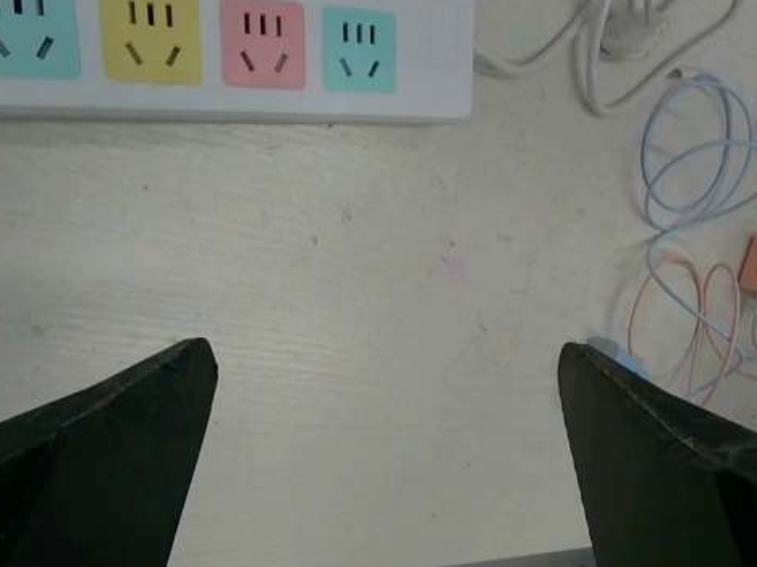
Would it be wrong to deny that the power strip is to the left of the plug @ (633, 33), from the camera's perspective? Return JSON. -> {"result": "yes"}
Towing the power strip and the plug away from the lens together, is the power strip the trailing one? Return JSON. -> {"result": "yes"}
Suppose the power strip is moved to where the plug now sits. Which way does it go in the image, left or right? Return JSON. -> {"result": "right"}
